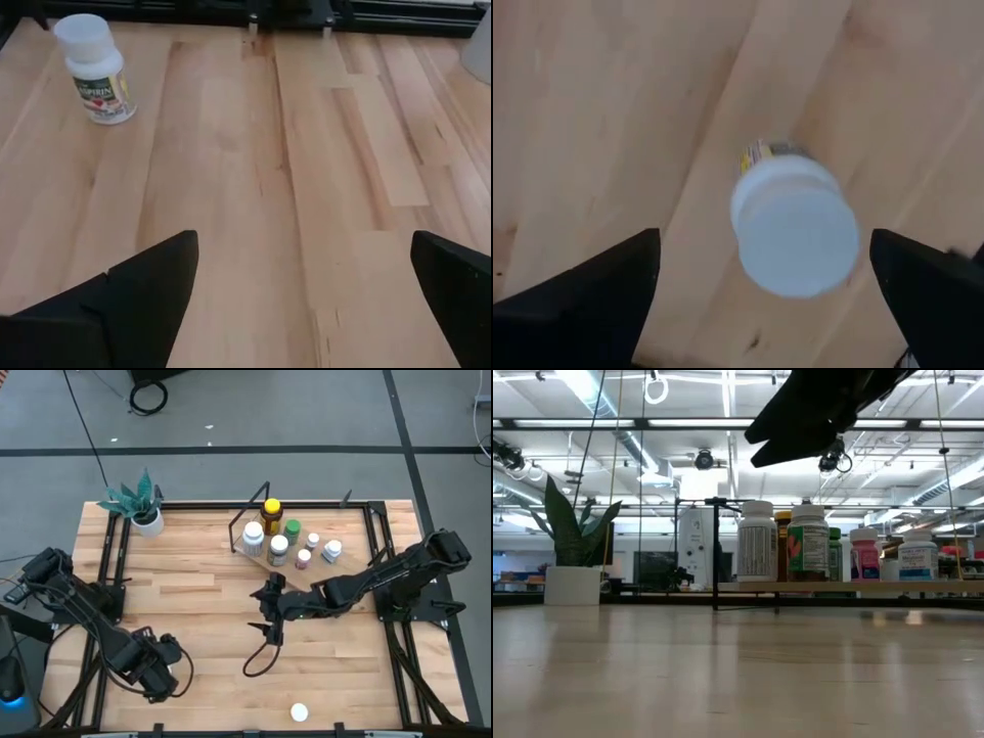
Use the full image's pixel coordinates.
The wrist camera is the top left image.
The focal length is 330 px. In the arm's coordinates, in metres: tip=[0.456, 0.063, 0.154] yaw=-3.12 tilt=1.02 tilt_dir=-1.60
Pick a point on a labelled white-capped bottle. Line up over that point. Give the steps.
Labelled white-capped bottle: at (96, 70)
Going straight down, the gripper lands at: (273, 349)
Gap right in the image ~ -0.167 m
Gap up in the image ~ 0.210 m
Image right, in the arm's axes = (cos(yaw), sin(yaw)) = (cos(-3.12), sin(-3.12)) = (-1.000, -0.022)
Image up, in the arm's axes = (-sin(yaw), cos(yaw)) = (0.022, -1.000)
Move = gap right * image right + gap up * image up = -0.167 * (-1.000, -0.022) + 0.210 * (0.022, -1.000) = (0.172, -0.206) m
Target = tip + move = (0.456, 0.063) + (0.172, -0.206) = (0.628, -0.143) m
Length of the move = sqrt(0.172**2 + (-0.206)**2) = 0.268 m
Already lined up (within 0.02 m)? 0.268 >= 0.02, so no
